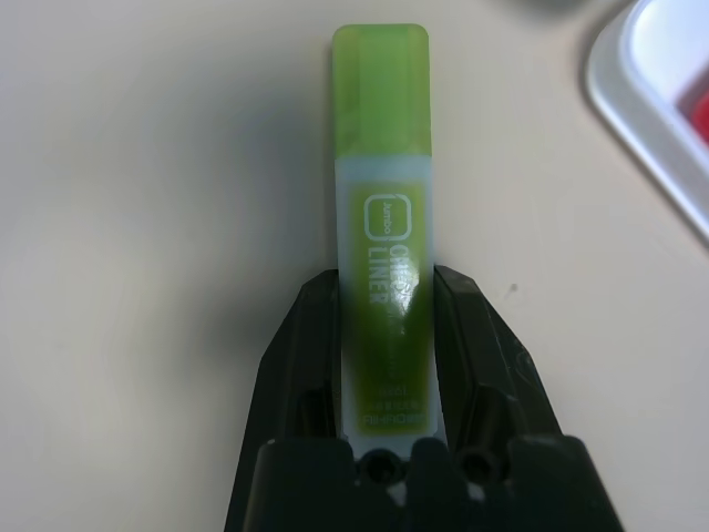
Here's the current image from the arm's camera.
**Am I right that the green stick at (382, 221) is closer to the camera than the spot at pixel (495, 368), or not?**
no

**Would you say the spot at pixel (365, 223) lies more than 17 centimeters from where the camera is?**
no

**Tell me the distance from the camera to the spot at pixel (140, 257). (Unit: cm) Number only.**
12

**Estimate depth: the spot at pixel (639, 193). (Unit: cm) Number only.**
12

